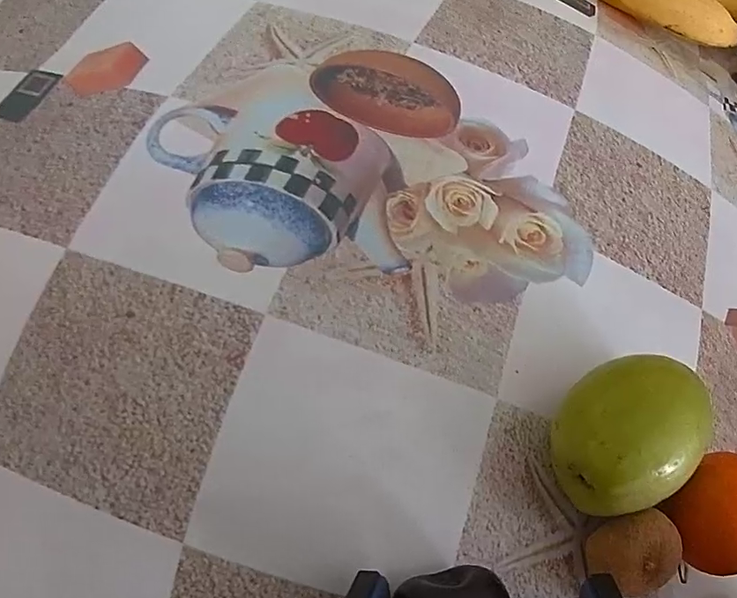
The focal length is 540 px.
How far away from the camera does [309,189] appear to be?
0.526ft

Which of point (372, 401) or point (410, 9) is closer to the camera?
point (372, 401)

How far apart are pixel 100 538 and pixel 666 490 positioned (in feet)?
0.458

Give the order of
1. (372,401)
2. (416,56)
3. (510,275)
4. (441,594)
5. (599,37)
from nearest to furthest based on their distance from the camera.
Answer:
(441,594) → (372,401) → (510,275) → (416,56) → (599,37)

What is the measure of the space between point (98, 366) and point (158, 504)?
3.9 centimetres

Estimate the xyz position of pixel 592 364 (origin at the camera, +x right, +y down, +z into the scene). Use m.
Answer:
(0.067, 0.018, 0.151)

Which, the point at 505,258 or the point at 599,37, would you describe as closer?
the point at 505,258

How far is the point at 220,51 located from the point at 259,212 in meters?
0.076

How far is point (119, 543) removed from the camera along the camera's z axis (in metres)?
0.112

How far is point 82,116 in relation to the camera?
0.533 feet

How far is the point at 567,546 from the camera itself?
0.419ft

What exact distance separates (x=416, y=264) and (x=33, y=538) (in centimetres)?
12.8

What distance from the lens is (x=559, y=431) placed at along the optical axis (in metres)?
0.121

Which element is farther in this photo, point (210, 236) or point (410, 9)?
point (410, 9)

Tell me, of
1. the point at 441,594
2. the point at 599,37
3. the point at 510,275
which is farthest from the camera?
the point at 599,37

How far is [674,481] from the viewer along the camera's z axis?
0.357ft

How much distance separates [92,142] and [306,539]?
141mm

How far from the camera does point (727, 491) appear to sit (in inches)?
4.42

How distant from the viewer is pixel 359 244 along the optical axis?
0.156m

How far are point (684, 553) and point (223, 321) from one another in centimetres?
14.0

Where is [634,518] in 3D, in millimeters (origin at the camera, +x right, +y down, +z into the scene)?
(66, 53, 115)

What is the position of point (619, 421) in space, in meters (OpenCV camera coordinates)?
(0.057, 0.026, 0.111)

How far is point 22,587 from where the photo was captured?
10.3 centimetres
